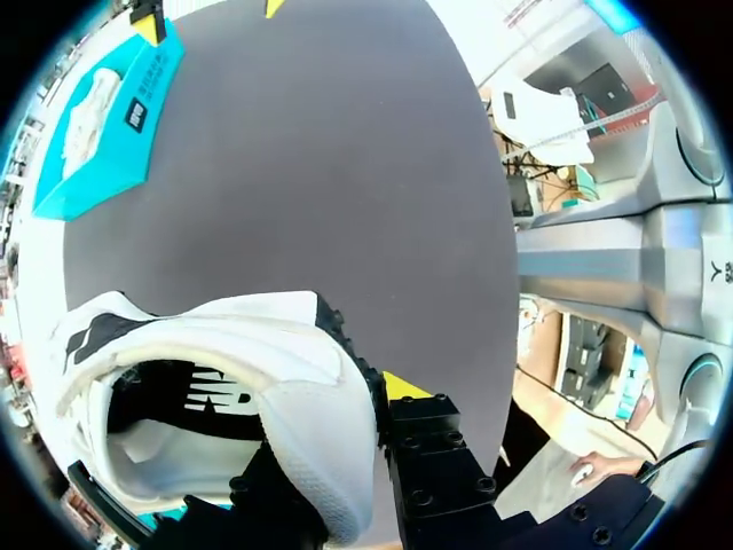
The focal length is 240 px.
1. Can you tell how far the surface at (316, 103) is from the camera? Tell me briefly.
It's about 30.6 cm away.
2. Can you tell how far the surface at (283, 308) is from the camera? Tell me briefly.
It's about 11.2 cm away.
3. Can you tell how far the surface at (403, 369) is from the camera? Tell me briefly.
It's about 35.4 cm away.
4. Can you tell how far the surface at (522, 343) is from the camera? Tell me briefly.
It's about 131.1 cm away.
